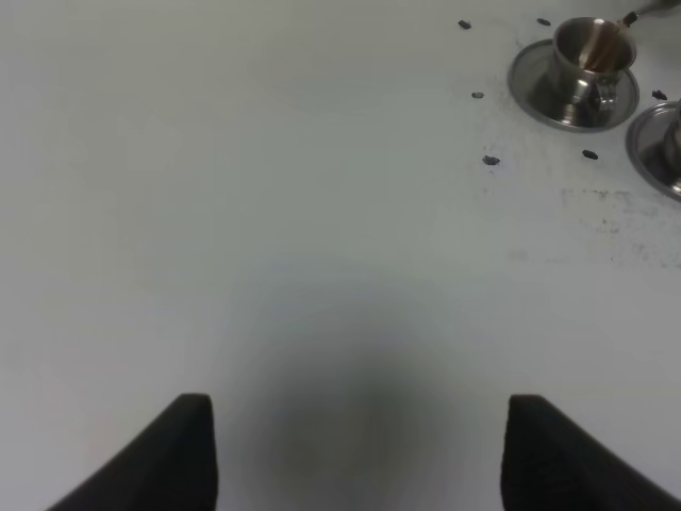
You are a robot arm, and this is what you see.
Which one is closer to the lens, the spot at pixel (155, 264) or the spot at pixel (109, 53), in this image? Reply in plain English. That would be the spot at pixel (155, 264).
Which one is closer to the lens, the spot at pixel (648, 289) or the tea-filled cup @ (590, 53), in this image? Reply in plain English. That would be the spot at pixel (648, 289).
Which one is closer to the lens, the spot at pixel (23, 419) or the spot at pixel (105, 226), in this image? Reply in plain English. That would be the spot at pixel (23, 419).
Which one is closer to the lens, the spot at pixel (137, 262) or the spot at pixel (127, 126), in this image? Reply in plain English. That would be the spot at pixel (137, 262).
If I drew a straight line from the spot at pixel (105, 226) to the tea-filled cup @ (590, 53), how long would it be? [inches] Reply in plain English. About 13.7 inches, straight-line.
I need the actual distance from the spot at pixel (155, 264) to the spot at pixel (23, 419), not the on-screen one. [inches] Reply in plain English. Roughly 4.2 inches.
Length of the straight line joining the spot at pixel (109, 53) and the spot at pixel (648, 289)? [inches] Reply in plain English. Straight line: 15.9 inches.
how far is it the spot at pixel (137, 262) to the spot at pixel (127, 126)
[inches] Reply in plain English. 4.4 inches
